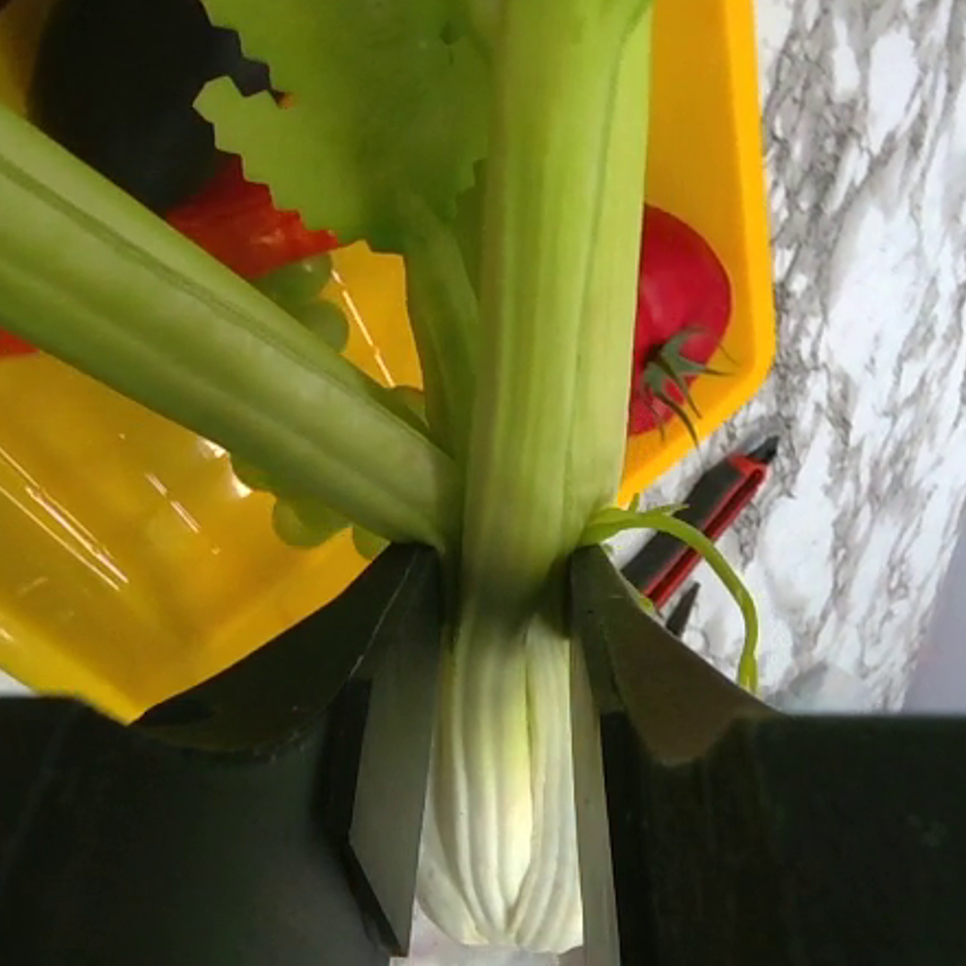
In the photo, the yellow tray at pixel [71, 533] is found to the left of the gripper.
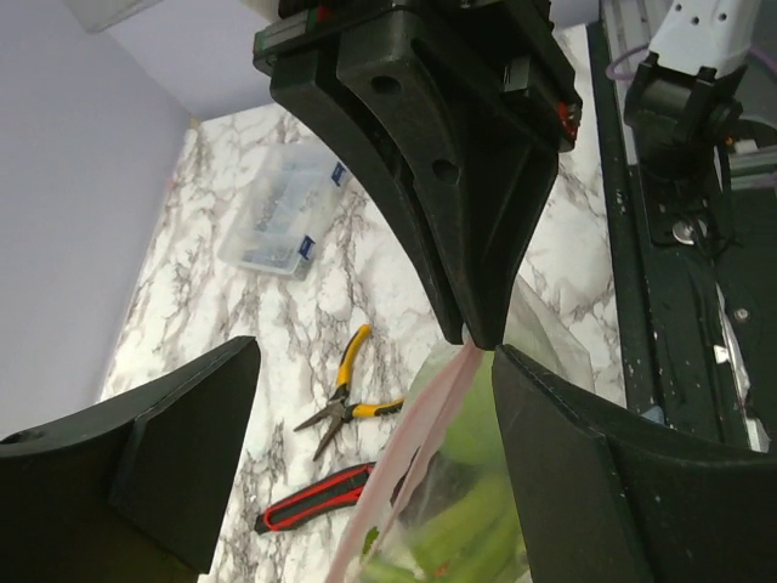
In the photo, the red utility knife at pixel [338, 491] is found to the left of the gripper.
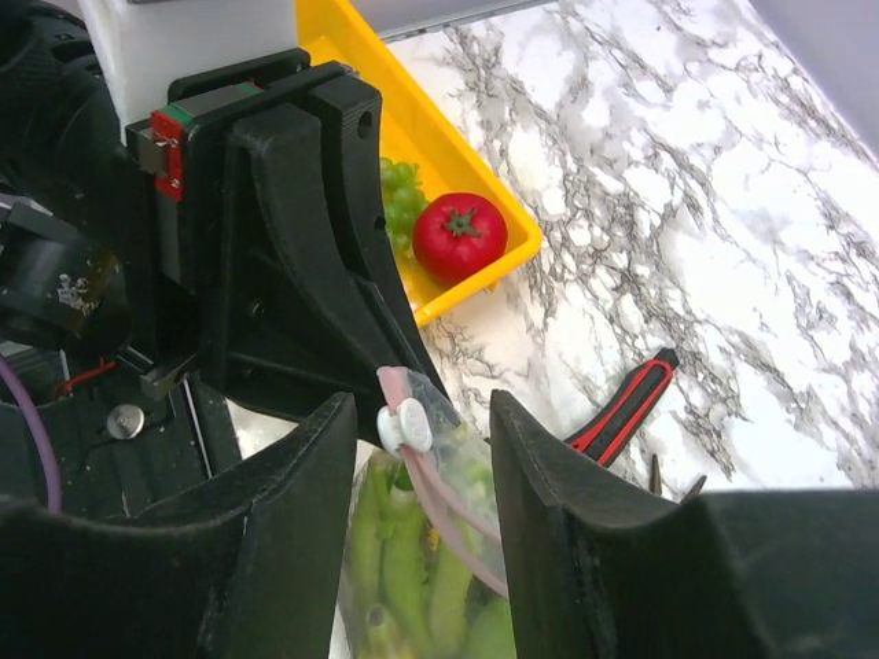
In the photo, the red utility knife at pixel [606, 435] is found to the right of the gripper.
